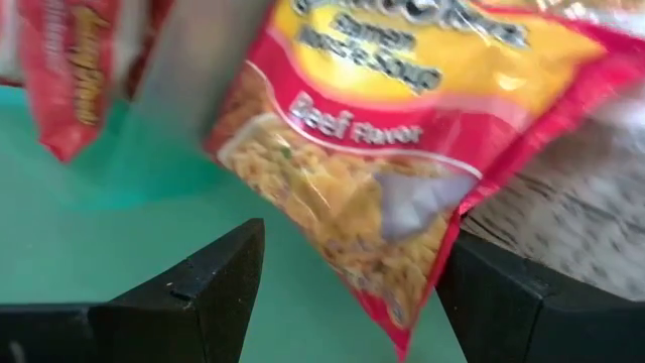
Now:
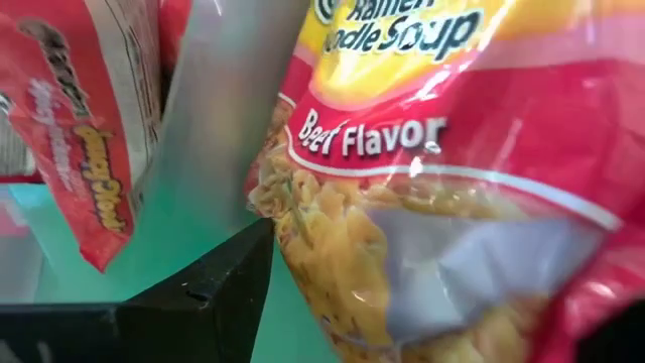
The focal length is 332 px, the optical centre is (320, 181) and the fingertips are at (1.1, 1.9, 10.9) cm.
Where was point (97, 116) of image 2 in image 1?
[101, 1]
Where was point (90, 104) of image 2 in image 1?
out of view
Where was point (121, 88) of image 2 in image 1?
out of view
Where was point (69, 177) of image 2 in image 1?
[55, 57]
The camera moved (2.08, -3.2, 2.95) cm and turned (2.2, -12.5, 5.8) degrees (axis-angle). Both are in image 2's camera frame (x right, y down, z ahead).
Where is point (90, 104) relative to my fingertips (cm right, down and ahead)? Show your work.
Same point in image 1: out of view, so can't triangulate
Estimated depth ≈ 10.4 cm
Right of the camera = (x − centre x) × depth ÷ focal length = (90 − 320) × 10.4 ÷ 332 = -7.2 cm
Down from the camera = (y − centre y) × depth ÷ focal length = (104 − 181) × 10.4 ÷ 332 = -2.4 cm
Offset = (right, down, depth) − fingertips = (-7.2, -2.4, 10.4) − (1.1, 1.9, 10.9) = (-8.3, -4.3, -0.5) cm
Between the fingers? no
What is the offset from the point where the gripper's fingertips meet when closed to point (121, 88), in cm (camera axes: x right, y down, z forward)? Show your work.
Same point in image 1: out of view, so can't triangulate
Estimated depth ≈ 10.5 cm
Right of the camera = (x − centre x) × depth ÷ focal length = (121 − 320) × 10.5 ÷ 332 = -6.3 cm
Down from the camera = (y − centre y) × depth ÷ focal length = (88 − 181) × 10.5 ÷ 332 = -2.9 cm
Offset = (right, down, depth) − fingertips = (-6.3, -2.9, 10.5) − (1.1, 1.9, 10.9) = (-7.4, -4.8, -0.4) cm
Between the fingers? no
